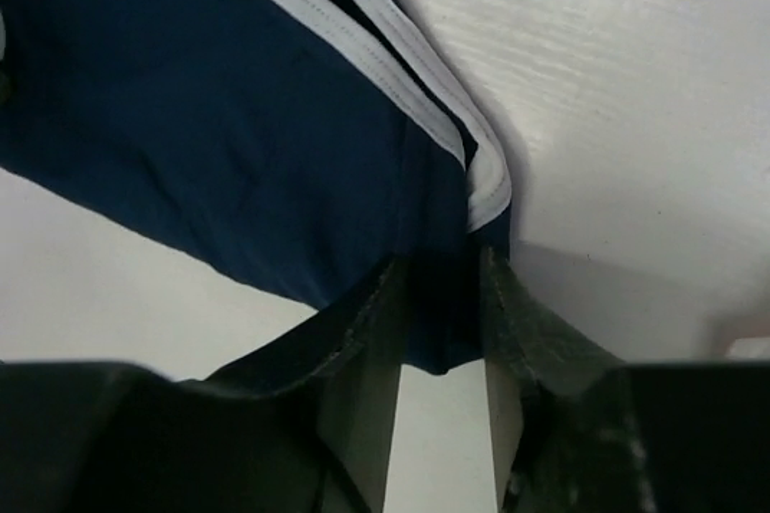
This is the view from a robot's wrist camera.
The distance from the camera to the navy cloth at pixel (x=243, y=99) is 17.1 centimetres.
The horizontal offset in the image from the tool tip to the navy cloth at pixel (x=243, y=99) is 6.1 centimetres to the left.
